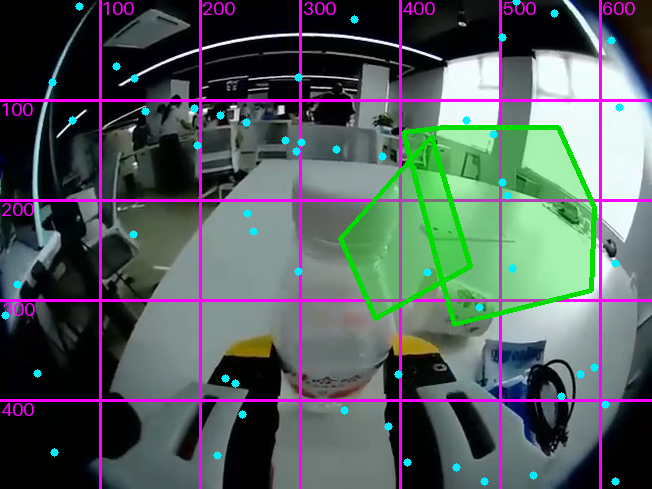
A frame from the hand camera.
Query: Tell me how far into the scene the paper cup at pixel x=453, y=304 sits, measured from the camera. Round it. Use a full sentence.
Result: Relative to the camera, the paper cup at pixel x=453, y=304 sits at a depth of 17 cm.
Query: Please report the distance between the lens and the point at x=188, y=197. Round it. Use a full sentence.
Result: Relative to the camera, the point at x=188, y=197 sits at a depth of 240 cm.
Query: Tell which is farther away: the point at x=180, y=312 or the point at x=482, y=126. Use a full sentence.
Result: When the point at x=180, y=312 and the point at x=482, y=126 are compared by camera distance, the farther is the point at x=482, y=126.
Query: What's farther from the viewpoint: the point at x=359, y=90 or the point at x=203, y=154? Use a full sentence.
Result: Measured from the camera, the farther of the point at x=359, y=90 and the point at x=203, y=154 is the point at x=359, y=90.
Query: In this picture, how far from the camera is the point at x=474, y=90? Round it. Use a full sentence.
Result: Looking through the camera, the point at x=474, y=90 is about 241 cm away.
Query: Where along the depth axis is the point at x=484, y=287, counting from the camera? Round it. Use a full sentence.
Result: The camera sees the point at x=484, y=287 at a depth of 27 cm.
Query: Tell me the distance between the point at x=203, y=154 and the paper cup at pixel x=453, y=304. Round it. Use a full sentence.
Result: The estimated distance from the paper cup at pixel x=453, y=304 to the point at x=203, y=154 is 245 cm.
